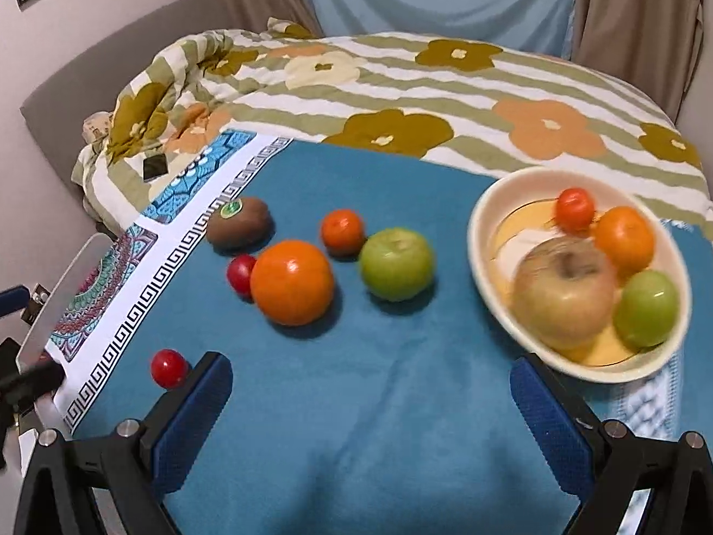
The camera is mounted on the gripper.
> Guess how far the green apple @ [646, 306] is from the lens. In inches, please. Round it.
6 in
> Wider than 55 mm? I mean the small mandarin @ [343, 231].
nope
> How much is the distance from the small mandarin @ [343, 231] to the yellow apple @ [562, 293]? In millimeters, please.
164 mm
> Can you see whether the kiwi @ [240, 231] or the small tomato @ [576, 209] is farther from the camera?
the kiwi
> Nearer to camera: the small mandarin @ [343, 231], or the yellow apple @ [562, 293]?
the yellow apple
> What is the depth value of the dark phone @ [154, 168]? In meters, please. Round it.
0.77 m
